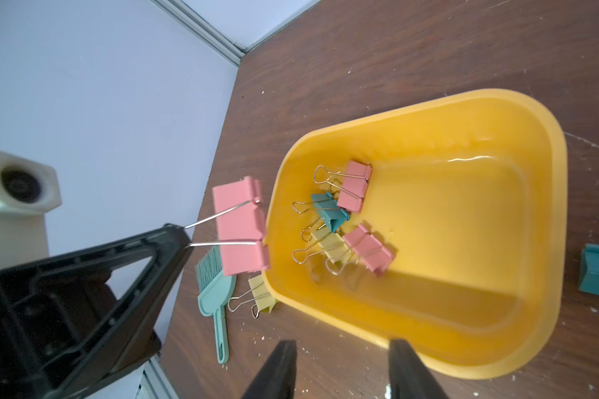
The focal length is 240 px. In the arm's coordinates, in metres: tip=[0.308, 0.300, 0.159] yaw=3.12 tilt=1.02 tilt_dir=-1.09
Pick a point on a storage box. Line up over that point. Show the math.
Storage box: at (558, 224)
Going straight down, the gripper lands at: (423, 341)
Offset right in the image ≈ 0.086 m
Offset up in the image ≈ 0.055 m
Image right, in the arm's axes = (cos(yaw), sin(yaw)) = (cos(3.12), sin(3.12)) = (-1.000, 0.022)
Image up, in the arm's axes = (-sin(yaw), cos(yaw)) = (-0.022, -1.000)
Move = offset right × image right + offset up × image up = 0.086 × (-1.000, 0.022) + 0.055 × (-0.022, -1.000) = (-0.087, -0.053) m
New position = tip + move = (0.308, 0.300) + (-0.087, -0.053) = (0.221, 0.247) m
Distance to move = √((-0.087)² + (-0.053)²) = 0.102 m
Already lined up (within 0.02 m)? 0.102 ≥ 0.02, so no
